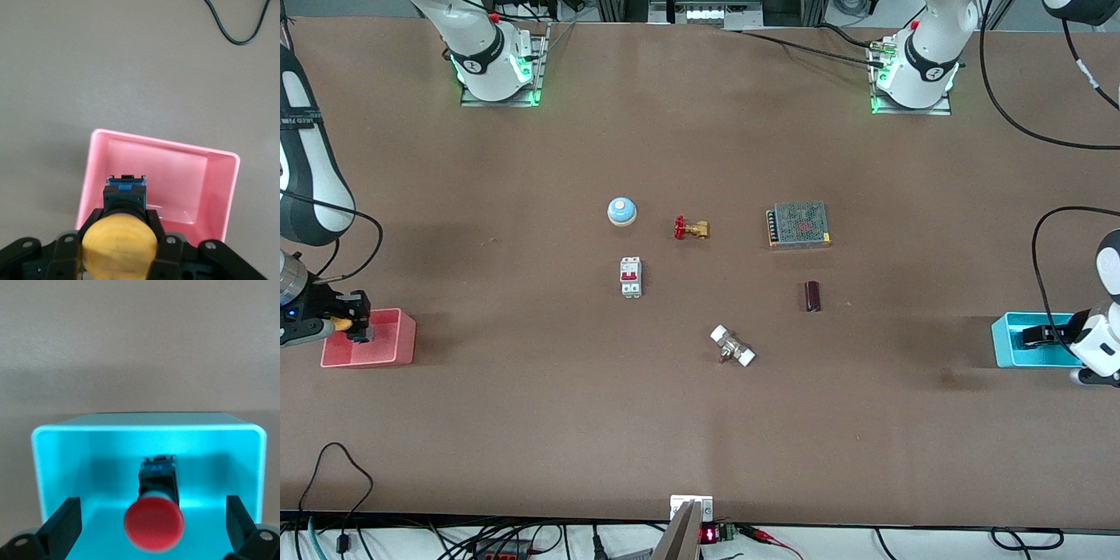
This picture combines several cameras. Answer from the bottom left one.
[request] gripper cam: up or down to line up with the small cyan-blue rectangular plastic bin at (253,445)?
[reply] Shift up.
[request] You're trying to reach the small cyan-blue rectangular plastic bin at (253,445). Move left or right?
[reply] Going by the photo, right.
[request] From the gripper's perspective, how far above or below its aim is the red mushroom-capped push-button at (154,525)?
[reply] Offset is 0.3 inches down.
